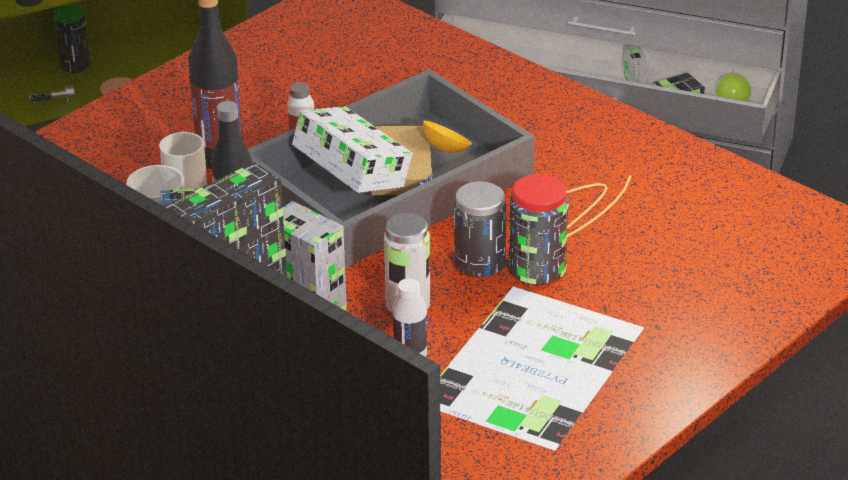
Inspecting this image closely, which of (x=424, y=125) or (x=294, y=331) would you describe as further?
(x=424, y=125)

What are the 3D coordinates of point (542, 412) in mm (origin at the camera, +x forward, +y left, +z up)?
(2977, -163, -237)

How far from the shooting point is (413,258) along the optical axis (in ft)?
10.11

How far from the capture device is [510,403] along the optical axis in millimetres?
2993

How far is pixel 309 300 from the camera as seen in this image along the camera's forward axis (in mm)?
2488

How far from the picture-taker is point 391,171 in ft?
10.86

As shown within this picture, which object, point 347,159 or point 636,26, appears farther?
point 636,26

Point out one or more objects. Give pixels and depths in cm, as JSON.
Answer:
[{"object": "mug", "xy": [185, 157], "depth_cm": 333.4}]

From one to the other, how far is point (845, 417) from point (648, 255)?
38.21 inches

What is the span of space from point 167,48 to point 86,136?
163.9 centimetres

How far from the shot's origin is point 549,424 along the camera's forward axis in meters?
2.96

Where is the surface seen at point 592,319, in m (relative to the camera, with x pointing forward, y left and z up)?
(3.141, -0.244, -0.115)

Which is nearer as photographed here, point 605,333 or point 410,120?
point 605,333

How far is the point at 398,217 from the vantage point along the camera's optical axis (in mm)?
3099

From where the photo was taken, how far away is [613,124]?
355.4cm

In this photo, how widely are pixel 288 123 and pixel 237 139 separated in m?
0.30

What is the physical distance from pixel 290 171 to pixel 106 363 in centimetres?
65.5

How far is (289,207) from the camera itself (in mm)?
3096
